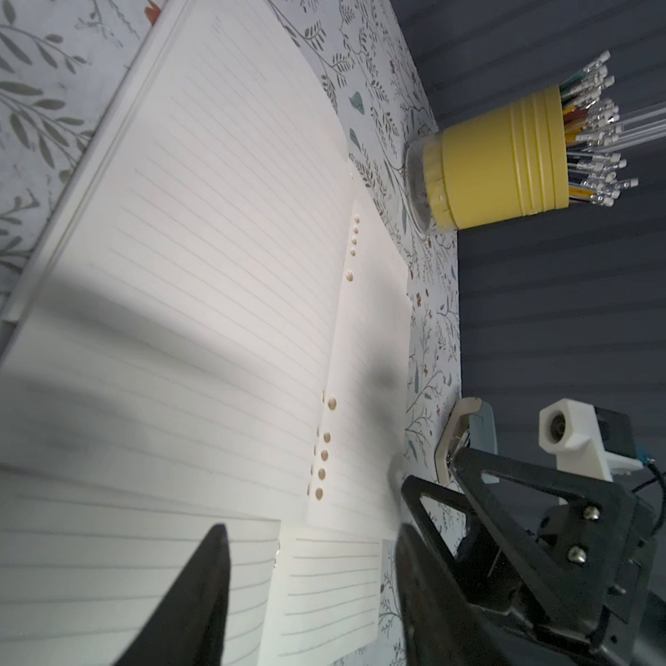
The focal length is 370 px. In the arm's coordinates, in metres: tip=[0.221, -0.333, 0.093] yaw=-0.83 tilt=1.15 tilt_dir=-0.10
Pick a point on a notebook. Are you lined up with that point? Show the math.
Notebook: pixel (58, 565)
Going straight down, the gripper lands at: (131, 505)
Offset right in the image ≈ -0.022 m
Offset up in the image ≈ -0.012 m
Image right, in the arm's axes = (cos(yaw), sin(yaw)) = (cos(-0.83), sin(-0.83)) = (0.675, -0.738)
Image up, in the arm's axes = (-sin(yaw), cos(yaw)) = (0.738, 0.675)
Move = offset right * image right + offset up * image up = -0.022 * (0.675, -0.738) + (-0.012) * (0.738, 0.675) = (-0.024, 0.008) m
Goal = tip + move = (0.221, -0.333) + (-0.024, 0.008) = (0.197, -0.325) m
Length of the move = sqrt((-0.024)^2 + 0.008^2) = 0.025 m
Lined up (within 0.02 m)? 0.025 >= 0.02, so no
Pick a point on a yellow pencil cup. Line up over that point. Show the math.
Yellow pencil cup: pixel (487, 170)
Going straight down, the gripper lands at: (131, 505)
Offset right in the image ≈ 0.306 m
Offset up in the image ≈ 0.259 m
Image right, in the arm's axes = (cos(yaw), sin(yaw)) = (cos(-0.83), sin(-0.83)) = (0.675, -0.738)
Image up, in the arm's axes = (-sin(yaw), cos(yaw)) = (0.738, 0.675)
Move = offset right * image right + offset up * image up = 0.306 * (0.675, -0.738) + 0.259 * (0.738, 0.675) = (0.398, -0.051) m
Goal = tip + move = (0.221, -0.333) + (0.398, -0.051) = (0.619, -0.384) m
Length of the move = sqrt(0.398^2 + (-0.051)^2) = 0.401 m
Lined up before the move (within 0.02 m)? 0.401 >= 0.02, so no
